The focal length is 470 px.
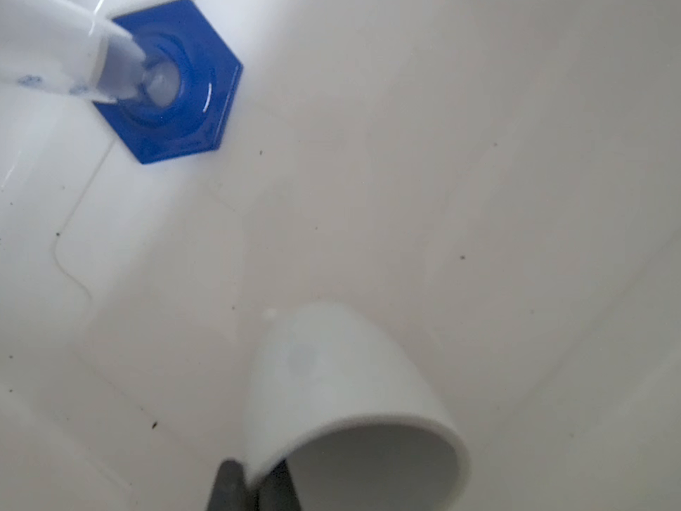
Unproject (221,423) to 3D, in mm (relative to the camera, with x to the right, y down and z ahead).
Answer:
(-38, 48, 146)

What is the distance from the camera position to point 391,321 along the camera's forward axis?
5.53 inches

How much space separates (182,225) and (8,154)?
5.5 centimetres

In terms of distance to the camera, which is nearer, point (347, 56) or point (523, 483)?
point (347, 56)

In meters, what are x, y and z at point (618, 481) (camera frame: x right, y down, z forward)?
(0.074, 0.057, 0.153)

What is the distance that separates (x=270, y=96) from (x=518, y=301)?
0.278 feet

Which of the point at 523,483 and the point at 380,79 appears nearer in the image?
the point at 380,79

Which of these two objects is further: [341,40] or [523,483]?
[523,483]

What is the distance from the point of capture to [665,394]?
0.484 ft

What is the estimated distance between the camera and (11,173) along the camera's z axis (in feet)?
0.41

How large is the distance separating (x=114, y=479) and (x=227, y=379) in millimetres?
50

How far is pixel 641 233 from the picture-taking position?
0.448 feet

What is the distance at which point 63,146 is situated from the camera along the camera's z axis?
0.411ft

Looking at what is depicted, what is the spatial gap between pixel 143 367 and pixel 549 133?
0.427 feet

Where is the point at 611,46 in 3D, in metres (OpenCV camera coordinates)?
(0.064, -0.048, 0.127)

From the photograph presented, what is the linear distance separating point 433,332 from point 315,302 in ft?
0.11

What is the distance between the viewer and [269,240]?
0.441ft

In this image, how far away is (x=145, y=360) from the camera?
14.1 cm

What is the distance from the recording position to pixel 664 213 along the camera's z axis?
0.14 metres

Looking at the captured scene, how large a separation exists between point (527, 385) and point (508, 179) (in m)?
0.05

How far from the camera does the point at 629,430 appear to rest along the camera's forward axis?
15.0cm
